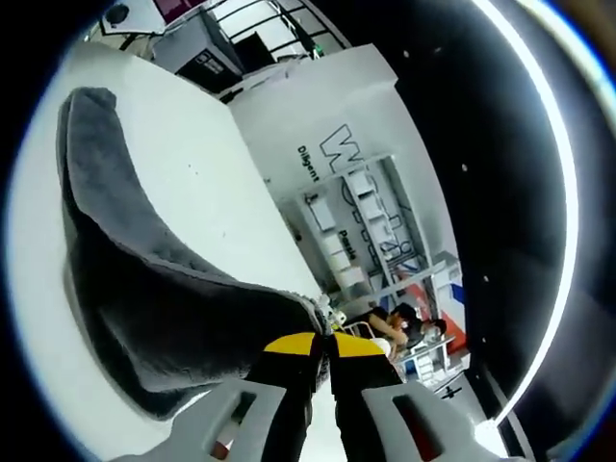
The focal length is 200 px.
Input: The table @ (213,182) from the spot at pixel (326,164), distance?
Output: 7.4 feet
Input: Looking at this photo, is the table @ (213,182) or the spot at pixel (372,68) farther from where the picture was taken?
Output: The spot at pixel (372,68)
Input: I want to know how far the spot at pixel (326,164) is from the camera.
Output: 8.5 feet
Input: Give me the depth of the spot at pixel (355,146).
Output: 8.3 feet
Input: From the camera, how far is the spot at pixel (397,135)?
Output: 8.0 feet
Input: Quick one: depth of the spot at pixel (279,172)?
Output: 8.7 feet
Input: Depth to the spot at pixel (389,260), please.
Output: 9.6 feet
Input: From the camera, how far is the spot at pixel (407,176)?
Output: 8.6 feet
